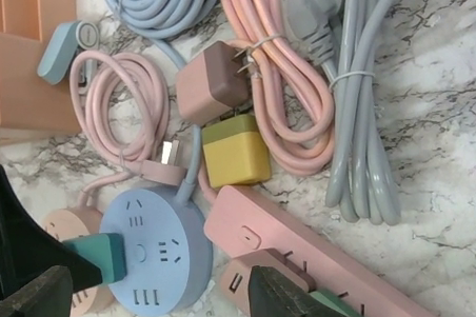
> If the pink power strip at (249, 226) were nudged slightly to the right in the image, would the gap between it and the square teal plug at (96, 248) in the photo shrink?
No.
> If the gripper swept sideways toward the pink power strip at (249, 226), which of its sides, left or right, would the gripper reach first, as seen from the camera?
Left.
